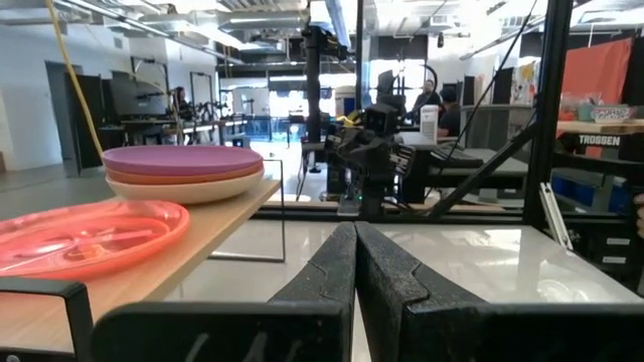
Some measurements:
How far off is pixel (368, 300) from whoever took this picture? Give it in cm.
8.3

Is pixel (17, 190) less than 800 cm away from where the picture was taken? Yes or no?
Yes.

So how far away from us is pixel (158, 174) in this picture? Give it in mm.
344

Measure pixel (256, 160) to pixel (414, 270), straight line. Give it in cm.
37.4

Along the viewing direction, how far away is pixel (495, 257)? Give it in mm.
569

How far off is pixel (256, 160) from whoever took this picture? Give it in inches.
16.7

